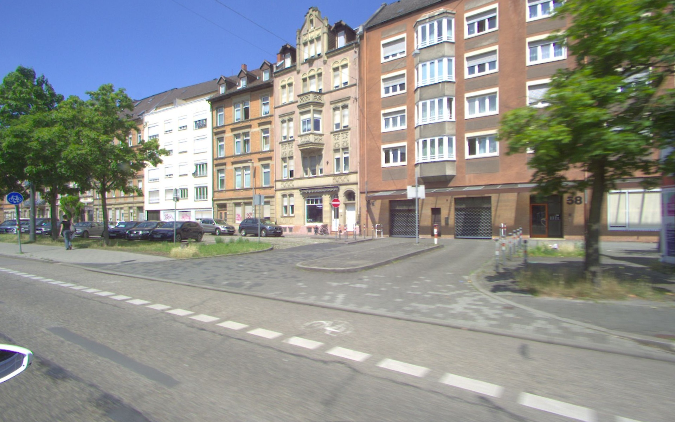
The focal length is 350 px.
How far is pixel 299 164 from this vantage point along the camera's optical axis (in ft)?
108

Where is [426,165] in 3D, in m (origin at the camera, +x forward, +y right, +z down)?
(25.00, 6.43, -3.59)

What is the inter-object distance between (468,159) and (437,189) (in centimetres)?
293

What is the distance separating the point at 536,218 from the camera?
26.9 meters

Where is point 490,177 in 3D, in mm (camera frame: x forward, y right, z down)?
(23107, 10251, -2592)

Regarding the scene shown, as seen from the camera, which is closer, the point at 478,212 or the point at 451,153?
the point at 451,153

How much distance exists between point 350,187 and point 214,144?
19.2 m

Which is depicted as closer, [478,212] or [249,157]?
[478,212]

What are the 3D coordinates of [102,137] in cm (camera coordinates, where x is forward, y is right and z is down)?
(1867, -1272, -416)

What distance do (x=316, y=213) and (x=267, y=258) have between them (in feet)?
80.2

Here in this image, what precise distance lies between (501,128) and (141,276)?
1027 cm

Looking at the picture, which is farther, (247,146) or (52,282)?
(247,146)

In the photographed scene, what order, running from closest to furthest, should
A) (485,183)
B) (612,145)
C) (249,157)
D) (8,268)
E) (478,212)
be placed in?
(612,145)
(8,268)
(485,183)
(478,212)
(249,157)

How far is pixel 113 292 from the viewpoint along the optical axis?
25.6 ft

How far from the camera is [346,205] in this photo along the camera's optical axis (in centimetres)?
2997

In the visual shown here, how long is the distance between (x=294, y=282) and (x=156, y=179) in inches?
1717

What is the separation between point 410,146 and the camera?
26248 mm

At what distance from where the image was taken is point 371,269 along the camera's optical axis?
1097cm

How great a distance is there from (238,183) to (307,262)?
2843 centimetres

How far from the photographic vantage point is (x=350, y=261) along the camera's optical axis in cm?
1224

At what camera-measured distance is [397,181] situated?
88.1ft

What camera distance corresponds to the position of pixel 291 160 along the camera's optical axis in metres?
33.9

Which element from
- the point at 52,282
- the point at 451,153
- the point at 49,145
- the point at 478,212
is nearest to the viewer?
the point at 52,282
